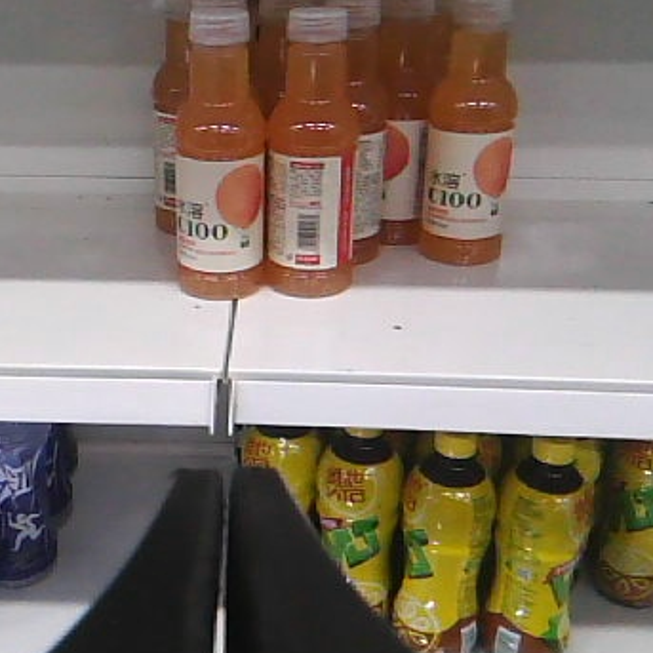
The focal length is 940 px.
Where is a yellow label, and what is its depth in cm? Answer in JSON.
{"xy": [446, 520], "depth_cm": 68.5}
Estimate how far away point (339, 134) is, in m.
0.632
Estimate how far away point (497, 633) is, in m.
0.724
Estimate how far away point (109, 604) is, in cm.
8.4
